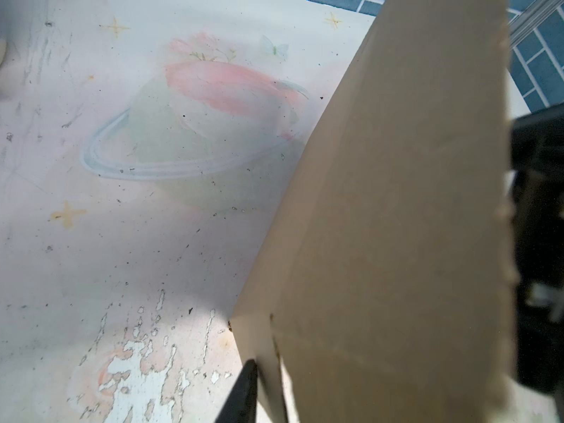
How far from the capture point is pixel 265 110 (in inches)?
12.71

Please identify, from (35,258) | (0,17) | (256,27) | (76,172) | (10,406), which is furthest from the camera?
(256,27)

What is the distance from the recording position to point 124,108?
0.268m

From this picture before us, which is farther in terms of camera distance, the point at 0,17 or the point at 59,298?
the point at 0,17

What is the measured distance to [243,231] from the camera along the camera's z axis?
0.836 feet

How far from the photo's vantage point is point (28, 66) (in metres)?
0.255

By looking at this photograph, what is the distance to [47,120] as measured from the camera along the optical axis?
241mm

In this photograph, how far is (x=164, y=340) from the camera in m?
0.200

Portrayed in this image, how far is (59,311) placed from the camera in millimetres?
189

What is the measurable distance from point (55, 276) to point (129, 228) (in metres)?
0.064

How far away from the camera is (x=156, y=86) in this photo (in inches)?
11.41

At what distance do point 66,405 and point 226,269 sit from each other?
14.9 centimetres

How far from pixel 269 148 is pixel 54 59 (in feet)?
0.784

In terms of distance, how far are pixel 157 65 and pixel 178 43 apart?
47 mm

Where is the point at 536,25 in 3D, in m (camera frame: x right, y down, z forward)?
(0.602, -0.407, 0.593)

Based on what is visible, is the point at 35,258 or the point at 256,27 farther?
the point at 256,27

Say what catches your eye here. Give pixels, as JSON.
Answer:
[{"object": "thin box wall", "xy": [263, 351]}]

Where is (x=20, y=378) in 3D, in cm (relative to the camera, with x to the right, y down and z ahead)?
(-19.4, 11.4, 16.8)
